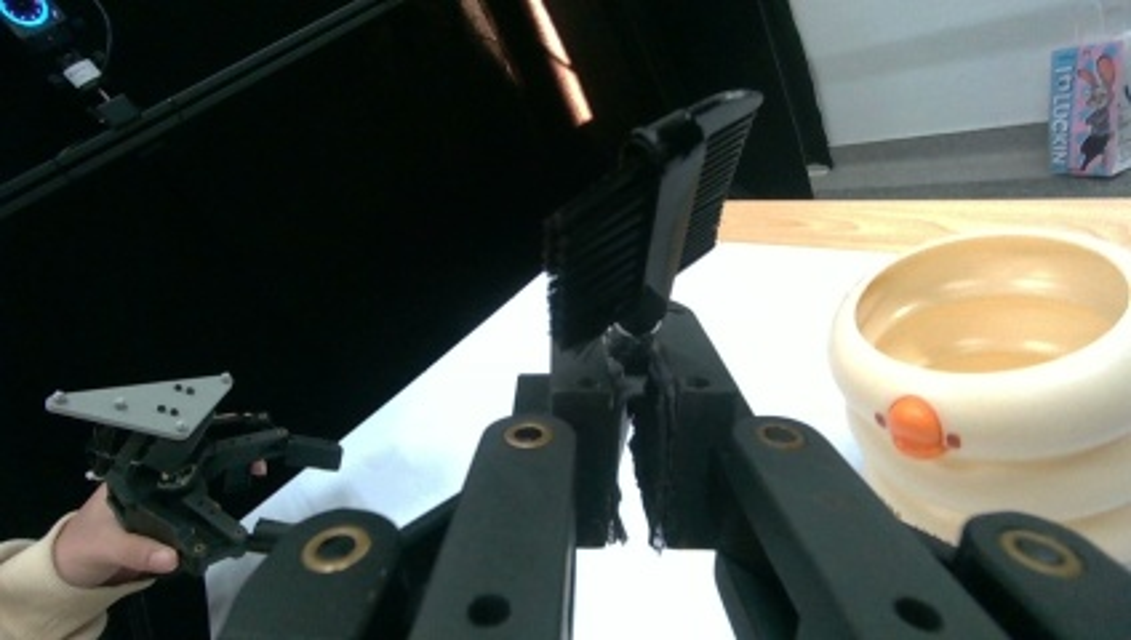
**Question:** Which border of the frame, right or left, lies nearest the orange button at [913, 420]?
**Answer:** right

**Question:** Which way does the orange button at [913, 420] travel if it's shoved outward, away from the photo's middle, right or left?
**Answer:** right

